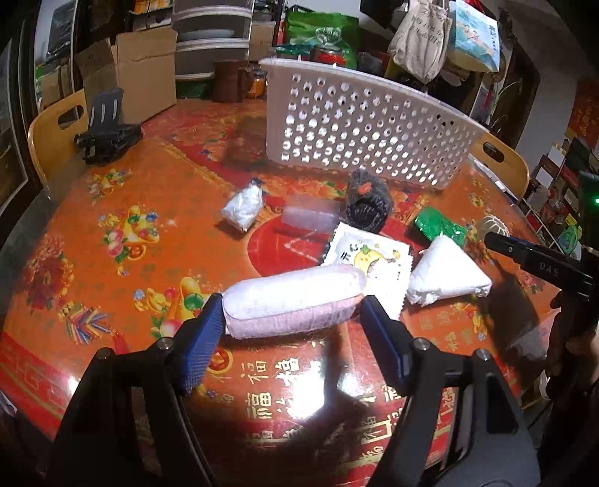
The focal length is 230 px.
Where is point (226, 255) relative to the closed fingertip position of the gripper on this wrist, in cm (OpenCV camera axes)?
(-5.1, -2.0, 4.1)

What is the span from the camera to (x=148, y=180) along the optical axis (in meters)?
0.227

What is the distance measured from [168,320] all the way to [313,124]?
8.61 inches

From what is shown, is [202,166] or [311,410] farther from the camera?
[202,166]

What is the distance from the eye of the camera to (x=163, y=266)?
6.09 inches

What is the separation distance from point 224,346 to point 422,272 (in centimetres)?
14.6

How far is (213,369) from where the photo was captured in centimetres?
11.2

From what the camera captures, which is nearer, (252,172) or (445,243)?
(445,243)

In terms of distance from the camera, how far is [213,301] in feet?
0.334

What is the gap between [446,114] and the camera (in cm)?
19.1

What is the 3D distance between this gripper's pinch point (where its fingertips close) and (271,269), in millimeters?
43

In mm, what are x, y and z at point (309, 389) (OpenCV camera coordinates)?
(9, 89, 112)

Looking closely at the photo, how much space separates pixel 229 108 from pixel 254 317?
0.479 metres

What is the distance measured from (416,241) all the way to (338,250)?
0.340ft

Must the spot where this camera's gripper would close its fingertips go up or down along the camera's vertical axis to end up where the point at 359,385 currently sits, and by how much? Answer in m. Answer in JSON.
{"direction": "down", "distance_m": 0.056}

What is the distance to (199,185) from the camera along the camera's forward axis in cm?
22.9

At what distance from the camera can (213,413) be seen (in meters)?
0.093

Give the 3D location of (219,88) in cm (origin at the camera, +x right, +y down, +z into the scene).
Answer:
(-17.8, -35.7, 45.5)

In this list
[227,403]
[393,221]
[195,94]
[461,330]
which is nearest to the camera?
[227,403]

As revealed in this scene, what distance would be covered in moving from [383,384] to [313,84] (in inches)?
9.80

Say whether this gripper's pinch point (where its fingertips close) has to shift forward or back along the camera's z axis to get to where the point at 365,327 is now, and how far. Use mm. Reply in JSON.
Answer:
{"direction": "back", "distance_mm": 28}

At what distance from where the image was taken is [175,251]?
166 mm

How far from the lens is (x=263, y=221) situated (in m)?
0.203

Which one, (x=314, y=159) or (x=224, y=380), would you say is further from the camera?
(x=314, y=159)

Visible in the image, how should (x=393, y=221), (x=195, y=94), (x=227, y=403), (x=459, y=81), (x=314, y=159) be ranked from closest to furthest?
(x=227, y=403), (x=393, y=221), (x=314, y=159), (x=195, y=94), (x=459, y=81)

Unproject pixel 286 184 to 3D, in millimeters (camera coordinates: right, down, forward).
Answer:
(-8, -56, 248)

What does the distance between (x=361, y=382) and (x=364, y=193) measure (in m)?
0.141
